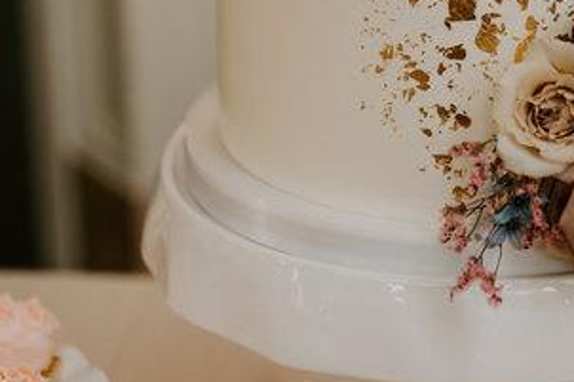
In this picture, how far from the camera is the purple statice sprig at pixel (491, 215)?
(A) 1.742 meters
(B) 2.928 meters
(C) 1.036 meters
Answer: (C)
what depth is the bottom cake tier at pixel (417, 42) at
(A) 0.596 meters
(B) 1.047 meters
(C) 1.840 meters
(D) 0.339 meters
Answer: (B)
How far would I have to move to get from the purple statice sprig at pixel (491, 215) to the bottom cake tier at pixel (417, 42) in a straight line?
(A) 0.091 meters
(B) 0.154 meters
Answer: (A)
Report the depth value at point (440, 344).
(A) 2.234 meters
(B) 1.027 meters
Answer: (B)
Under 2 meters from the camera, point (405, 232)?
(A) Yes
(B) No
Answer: (A)
